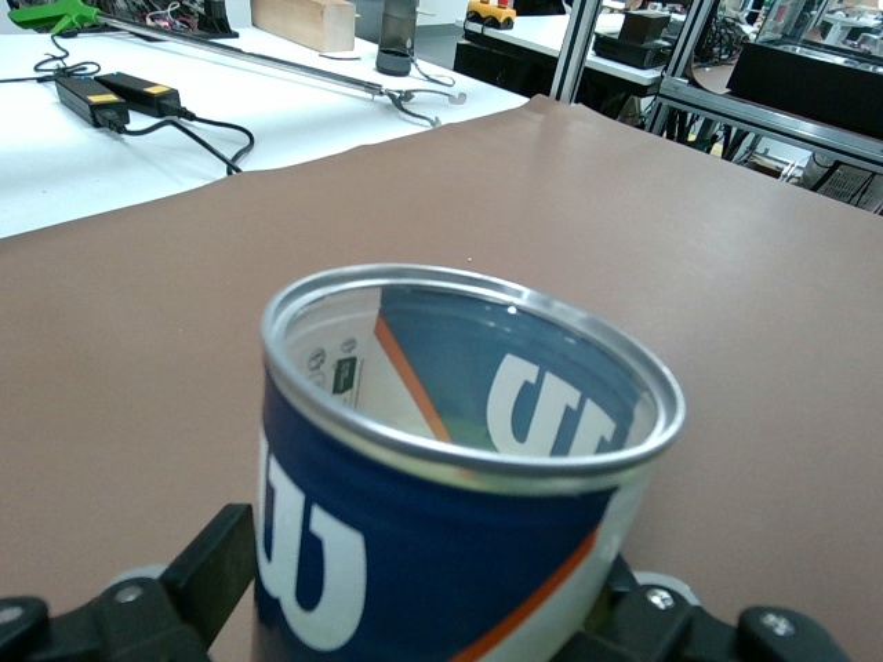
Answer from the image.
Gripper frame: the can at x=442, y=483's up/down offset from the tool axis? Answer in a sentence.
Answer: Offset is 4.3cm up.
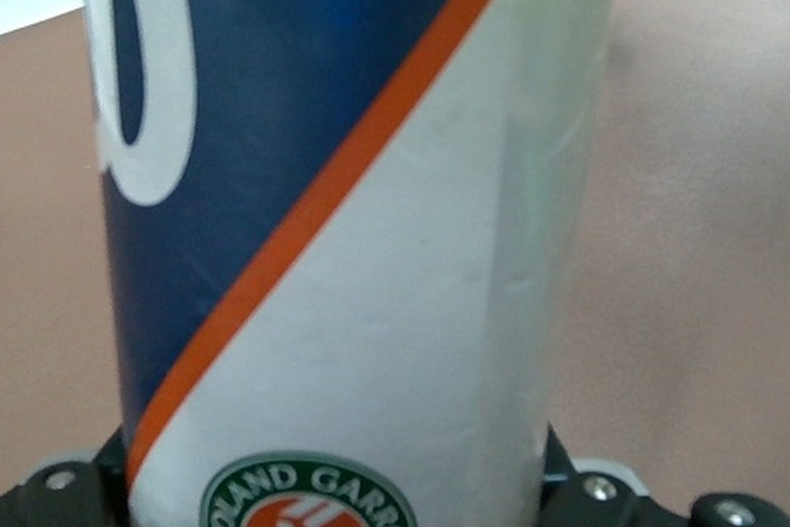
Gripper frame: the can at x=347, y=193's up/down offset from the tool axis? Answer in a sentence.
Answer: Offset is 6.8cm up.
